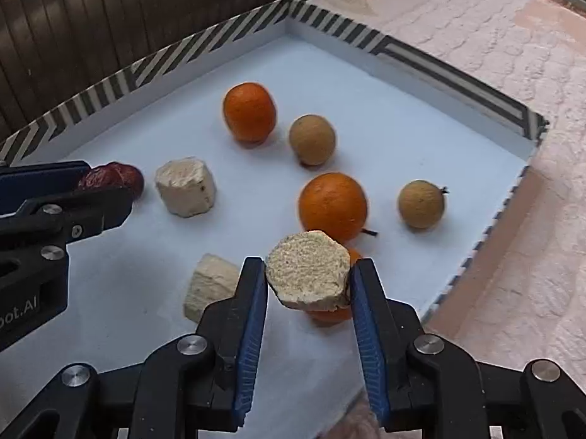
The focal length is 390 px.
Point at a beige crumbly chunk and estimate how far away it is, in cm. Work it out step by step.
Position in the image: (308, 277)
Opposite edges: (266, 270), (348, 270)
Size in the image = 348 - 266 = 82 px
Physical size ≈ 2.5 cm
Distance from the camera = focal length · physical size / size in the image = 390 · 2.5 / 82 = 11.9 cm
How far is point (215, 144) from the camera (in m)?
0.228
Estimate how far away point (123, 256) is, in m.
0.175
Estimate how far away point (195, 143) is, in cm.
22.9
